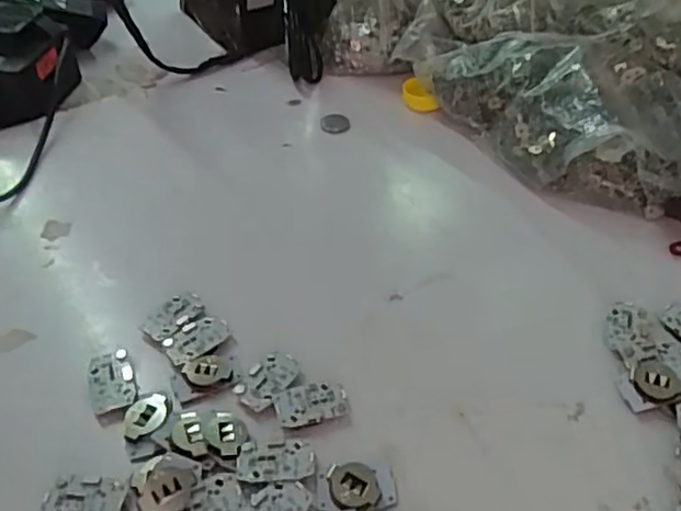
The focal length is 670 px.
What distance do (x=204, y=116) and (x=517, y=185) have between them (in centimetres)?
20.9

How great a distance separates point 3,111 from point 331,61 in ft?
0.752

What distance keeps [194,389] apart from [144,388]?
2.2 centimetres

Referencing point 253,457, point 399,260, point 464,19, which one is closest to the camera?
point 253,457

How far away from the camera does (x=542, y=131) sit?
0.375m

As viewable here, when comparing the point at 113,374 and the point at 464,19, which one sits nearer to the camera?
the point at 113,374

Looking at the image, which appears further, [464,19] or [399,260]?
[464,19]

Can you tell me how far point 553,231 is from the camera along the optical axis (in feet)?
1.205

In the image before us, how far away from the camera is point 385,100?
1.567ft

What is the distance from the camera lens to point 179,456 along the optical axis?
26.6 centimetres

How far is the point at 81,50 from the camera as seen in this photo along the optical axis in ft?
1.790

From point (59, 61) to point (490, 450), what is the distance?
0.393 meters

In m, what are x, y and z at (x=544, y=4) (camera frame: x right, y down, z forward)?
(0.134, -0.165, 0.425)

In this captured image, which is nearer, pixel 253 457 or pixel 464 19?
pixel 253 457

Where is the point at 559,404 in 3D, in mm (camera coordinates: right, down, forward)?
(95, 64, 289)

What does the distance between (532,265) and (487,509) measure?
134 millimetres

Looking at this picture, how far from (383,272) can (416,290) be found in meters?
0.020

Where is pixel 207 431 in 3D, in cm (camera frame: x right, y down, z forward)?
(-5.3, 7.0, 27.6)

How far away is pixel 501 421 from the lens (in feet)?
0.935

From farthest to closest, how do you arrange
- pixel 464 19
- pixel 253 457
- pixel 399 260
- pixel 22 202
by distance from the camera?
pixel 464 19, pixel 22 202, pixel 399 260, pixel 253 457

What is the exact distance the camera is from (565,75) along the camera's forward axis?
0.386 m

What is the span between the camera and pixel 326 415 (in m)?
0.284

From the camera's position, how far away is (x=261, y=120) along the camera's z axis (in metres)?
0.450
